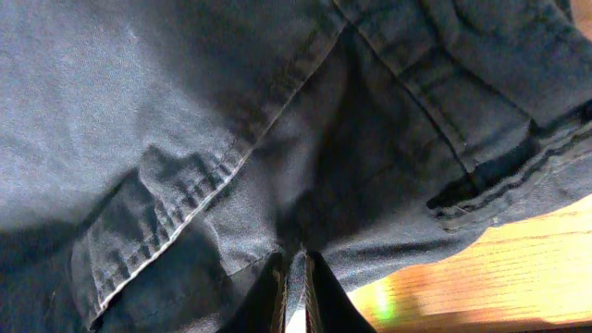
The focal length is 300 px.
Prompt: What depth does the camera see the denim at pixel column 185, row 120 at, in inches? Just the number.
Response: 4.6

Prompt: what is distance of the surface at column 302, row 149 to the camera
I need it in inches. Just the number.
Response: 4.6

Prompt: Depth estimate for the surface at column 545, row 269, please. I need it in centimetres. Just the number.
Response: 16.3

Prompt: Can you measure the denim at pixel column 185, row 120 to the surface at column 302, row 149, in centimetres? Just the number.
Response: 4.7

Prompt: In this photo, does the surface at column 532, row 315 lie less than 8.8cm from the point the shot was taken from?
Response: No

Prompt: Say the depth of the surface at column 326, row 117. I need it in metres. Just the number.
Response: 0.113

